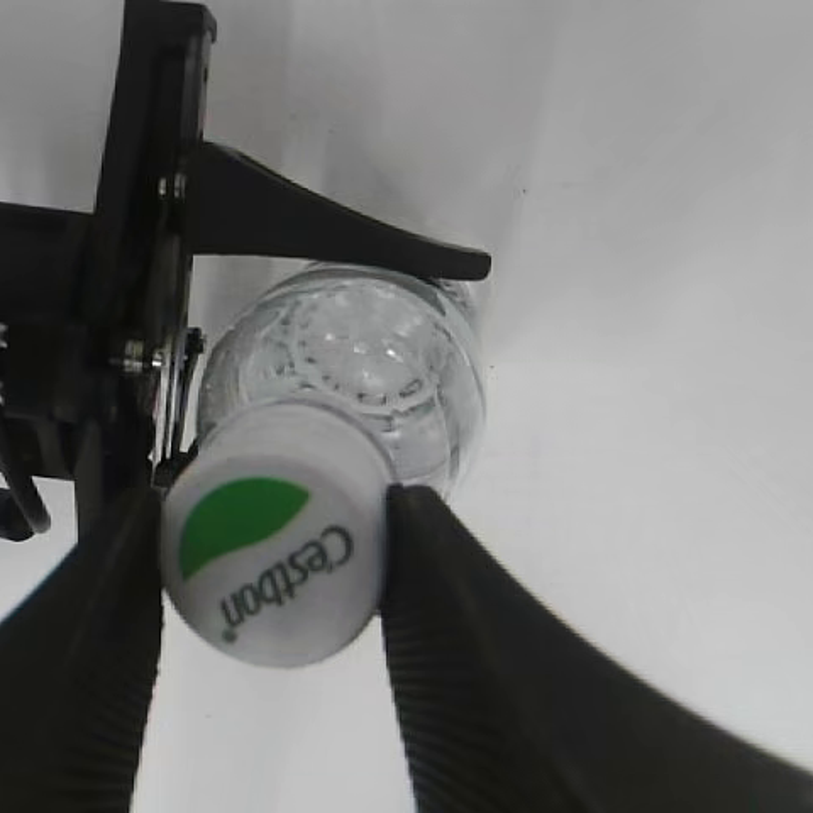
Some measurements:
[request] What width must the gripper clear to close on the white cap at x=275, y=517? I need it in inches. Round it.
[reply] 1 inch
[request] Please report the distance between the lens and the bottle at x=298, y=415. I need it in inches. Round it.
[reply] 4 inches
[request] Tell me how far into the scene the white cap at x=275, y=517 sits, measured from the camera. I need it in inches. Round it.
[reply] 4 inches
